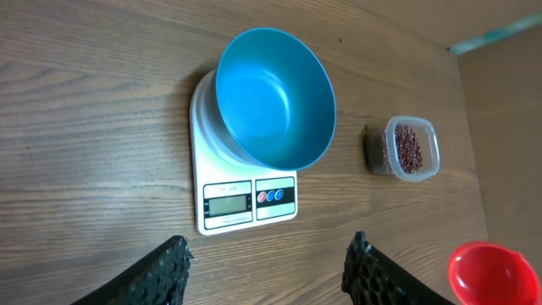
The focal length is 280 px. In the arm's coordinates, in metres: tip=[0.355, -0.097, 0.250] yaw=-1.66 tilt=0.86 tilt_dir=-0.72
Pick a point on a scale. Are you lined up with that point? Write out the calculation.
Scale: pixel (246, 191)
Spot straight below the gripper: (138, 222)
Offset right in the image ≈ 0.123 m
Offset up in the image ≈ 0.040 m
Image right, in the arm's axes = (cos(yaw), sin(yaw)) = (cos(-1.66), sin(-1.66)) = (-0.089, -0.996)
Image up, in the arm's axes = (-sin(yaw), cos(yaw)) = (0.996, -0.089)
Move = offset right * image right + offset up * image up = 0.123 * (-0.089, -0.996) + 0.040 * (0.996, -0.089) = (0.029, -0.126) m
Goal = tip + move = (0.355, -0.097) + (0.029, -0.126) = (0.384, -0.223) m
Length of the move = sqrt(0.029^2 + (-0.126)^2) = 0.129 m
Lined up (within 0.02 m)? 0.129 >= 0.02, so no
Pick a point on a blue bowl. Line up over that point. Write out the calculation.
Blue bowl: pixel (275, 97)
Spot straight below the gripper: (138, 222)
Offset right in the image ≈ 0.150 m
Offset up in the image ≈ 0.168 m
Image right, in the arm's axes = (cos(yaw), sin(yaw)) = (cos(-1.66), sin(-1.66)) = (-0.089, -0.996)
Image up, in the arm's axes = (-sin(yaw), cos(yaw)) = (0.996, -0.089)
Move = offset right * image right + offset up * image up = 0.150 * (-0.089, -0.996) + 0.168 * (0.996, -0.089) = (0.154, -0.164) m
Goal = tip + move = (0.355, -0.097) + (0.154, -0.164) = (0.509, -0.261) m
Length of the move = sqrt(0.154^2 + (-0.164)^2) = 0.225 m
Already lined up (within 0.02 m)? 0.225 >= 0.02, so no
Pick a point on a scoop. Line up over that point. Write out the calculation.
Scoop: pixel (492, 275)
Spot straight below the gripper: (138, 222)
Offset right in the image ≈ 0.259 m
Offset up in the image ≈ -0.042 m
Image right, in the arm's axes = (cos(yaw), sin(yaw)) = (cos(-1.66), sin(-1.66)) = (-0.089, -0.996)
Image up, in the arm's axes = (-sin(yaw), cos(yaw)) = (0.996, -0.089)
Move = offset right * image right + offset up * image up = 0.259 * (-0.089, -0.996) + (-0.042) * (0.996, -0.089) = (-0.065, -0.254) m
Goal = tip + move = (0.355, -0.097) + (-0.065, -0.254) = (0.290, -0.351) m
Length of the move = sqrt((-0.065)^2 + (-0.254)^2) = 0.262 m
Already lined up (within 0.02 m)? 0.262 >= 0.02, so no
